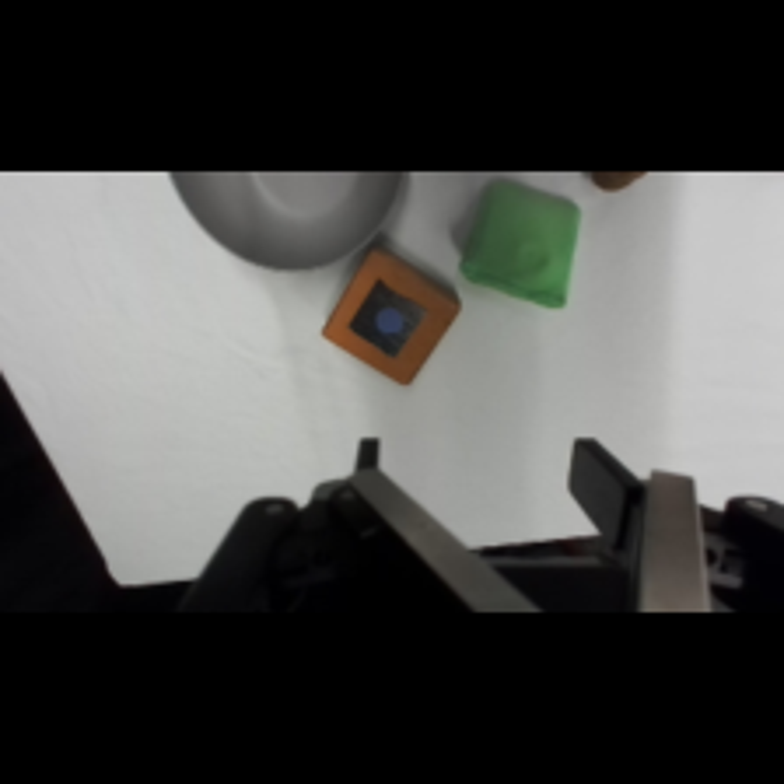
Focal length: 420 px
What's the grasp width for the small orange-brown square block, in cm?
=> Roughly 8.7 cm
